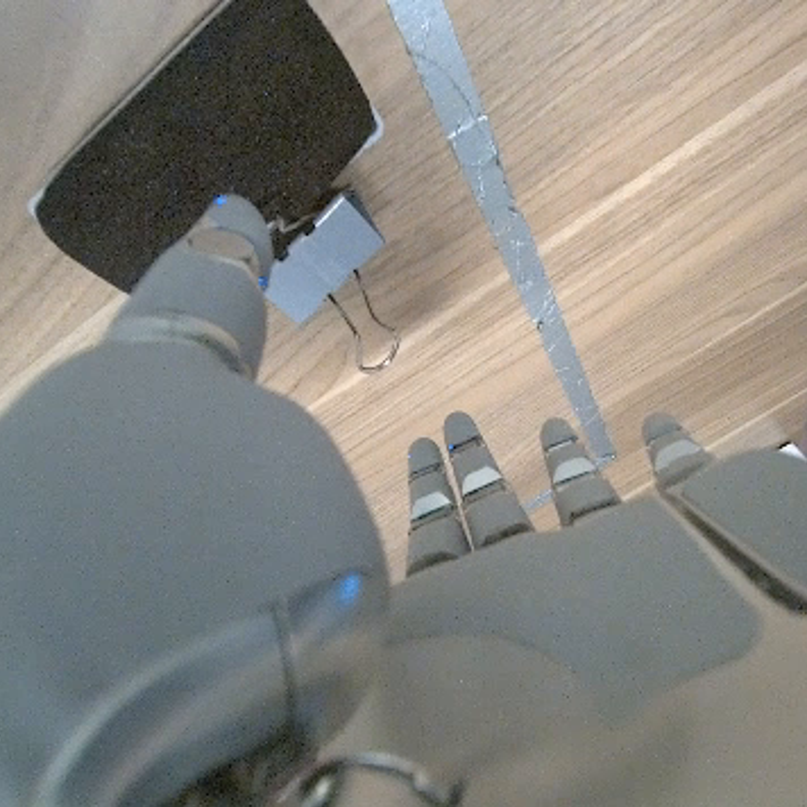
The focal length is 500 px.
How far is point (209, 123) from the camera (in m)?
0.160
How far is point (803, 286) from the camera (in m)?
0.390
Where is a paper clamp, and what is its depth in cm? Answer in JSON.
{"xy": [323, 245], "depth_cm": 20.0}
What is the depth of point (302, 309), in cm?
21.4
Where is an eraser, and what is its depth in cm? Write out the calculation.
Position in the image: (198, 137)
Edges: (100, 275), (336, 44)
Span in pixels = √((336 - 100)² + (275 - 44)²) = 330 px
Actual span ≈ 11.0 cm
Depth = focal length × actual span / span in pixels = 500 × 11.0 / 330 = 16.7 cm
